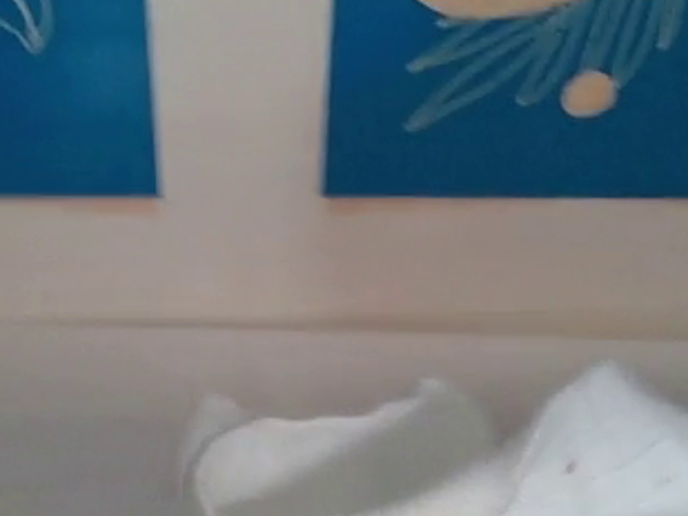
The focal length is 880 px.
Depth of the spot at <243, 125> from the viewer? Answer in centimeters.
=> Approximately 64 cm.
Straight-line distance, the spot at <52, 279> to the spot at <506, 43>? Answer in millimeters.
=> Approximately 394 mm.
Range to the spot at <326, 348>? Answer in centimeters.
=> Approximately 73 cm.
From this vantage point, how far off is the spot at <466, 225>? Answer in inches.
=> Approximately 28 in.
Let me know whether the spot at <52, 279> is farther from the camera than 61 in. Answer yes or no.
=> No.
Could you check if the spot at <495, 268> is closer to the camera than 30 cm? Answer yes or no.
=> No.
